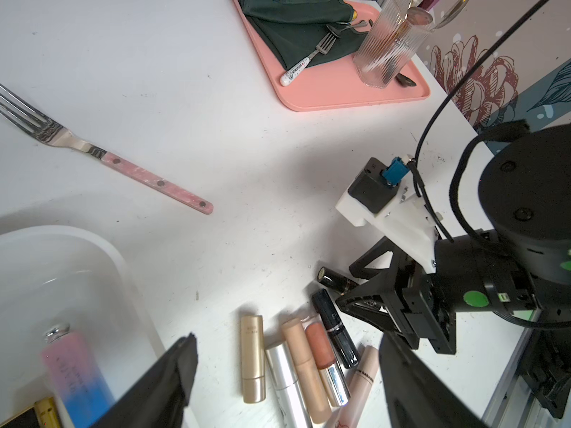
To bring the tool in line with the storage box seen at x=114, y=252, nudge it left.
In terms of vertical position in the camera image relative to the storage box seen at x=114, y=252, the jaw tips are further down.
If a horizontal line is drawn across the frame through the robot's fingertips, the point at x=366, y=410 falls below it.
